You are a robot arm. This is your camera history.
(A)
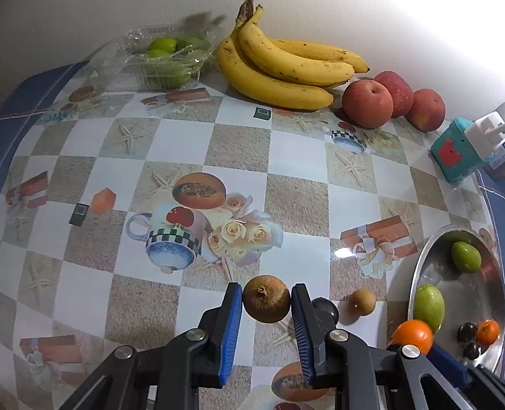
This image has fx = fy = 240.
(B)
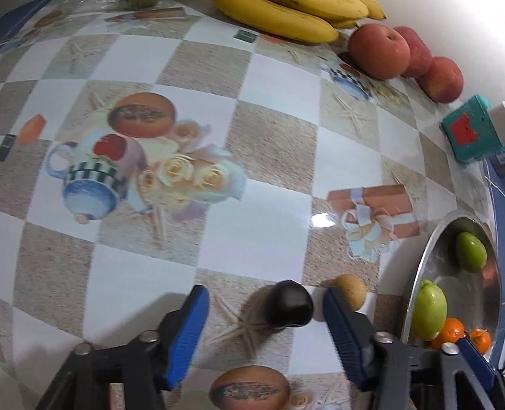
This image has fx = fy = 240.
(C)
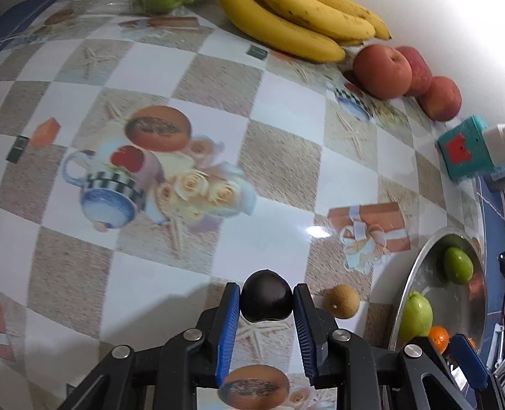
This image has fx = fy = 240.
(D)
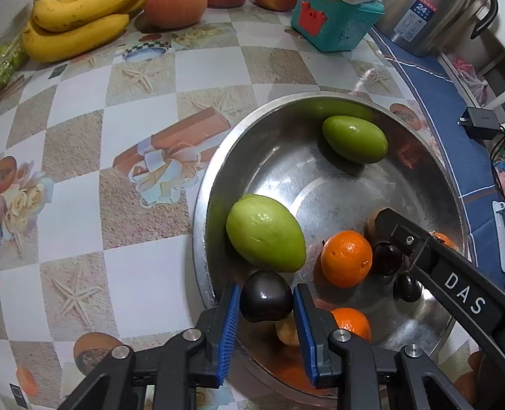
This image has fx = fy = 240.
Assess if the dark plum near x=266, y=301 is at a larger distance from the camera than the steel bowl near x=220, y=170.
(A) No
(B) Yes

(A) No

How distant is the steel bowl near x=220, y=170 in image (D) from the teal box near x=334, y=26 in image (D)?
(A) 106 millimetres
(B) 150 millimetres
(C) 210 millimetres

(C) 210 millimetres

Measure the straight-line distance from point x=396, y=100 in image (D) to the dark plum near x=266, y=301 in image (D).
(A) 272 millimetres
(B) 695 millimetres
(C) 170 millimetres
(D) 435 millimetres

(A) 272 millimetres

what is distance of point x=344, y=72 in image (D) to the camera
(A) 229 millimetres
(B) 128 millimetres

(A) 229 millimetres

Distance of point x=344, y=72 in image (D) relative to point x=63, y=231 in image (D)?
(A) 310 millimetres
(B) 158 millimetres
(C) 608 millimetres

(A) 310 millimetres

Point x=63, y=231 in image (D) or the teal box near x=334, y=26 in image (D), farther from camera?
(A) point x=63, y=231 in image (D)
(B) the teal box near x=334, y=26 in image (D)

(B) the teal box near x=334, y=26 in image (D)

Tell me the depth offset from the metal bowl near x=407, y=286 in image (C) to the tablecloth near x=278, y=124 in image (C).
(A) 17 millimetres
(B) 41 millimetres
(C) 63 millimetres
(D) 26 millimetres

(B) 41 millimetres

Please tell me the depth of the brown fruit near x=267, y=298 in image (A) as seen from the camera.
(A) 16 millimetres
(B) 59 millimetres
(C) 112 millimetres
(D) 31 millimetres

(C) 112 millimetres

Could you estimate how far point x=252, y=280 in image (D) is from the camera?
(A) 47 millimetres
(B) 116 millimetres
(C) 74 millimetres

(B) 116 millimetres

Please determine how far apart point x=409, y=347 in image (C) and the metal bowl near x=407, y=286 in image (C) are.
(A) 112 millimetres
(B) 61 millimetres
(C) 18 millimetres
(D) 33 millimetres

(A) 112 millimetres

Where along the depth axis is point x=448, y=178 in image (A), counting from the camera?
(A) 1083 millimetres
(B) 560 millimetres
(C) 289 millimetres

(C) 289 millimetres

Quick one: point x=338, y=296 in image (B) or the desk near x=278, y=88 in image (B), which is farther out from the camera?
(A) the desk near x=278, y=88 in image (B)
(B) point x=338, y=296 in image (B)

(A) the desk near x=278, y=88 in image (B)

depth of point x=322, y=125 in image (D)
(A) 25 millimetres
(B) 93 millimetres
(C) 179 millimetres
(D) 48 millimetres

(C) 179 millimetres

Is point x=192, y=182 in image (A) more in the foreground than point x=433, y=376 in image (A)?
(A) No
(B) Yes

(A) No

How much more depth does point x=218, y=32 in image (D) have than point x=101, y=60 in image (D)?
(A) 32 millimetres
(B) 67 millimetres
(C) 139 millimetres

(A) 32 millimetres

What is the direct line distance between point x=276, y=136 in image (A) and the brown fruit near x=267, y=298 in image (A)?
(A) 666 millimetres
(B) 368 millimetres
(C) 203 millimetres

(C) 203 millimetres

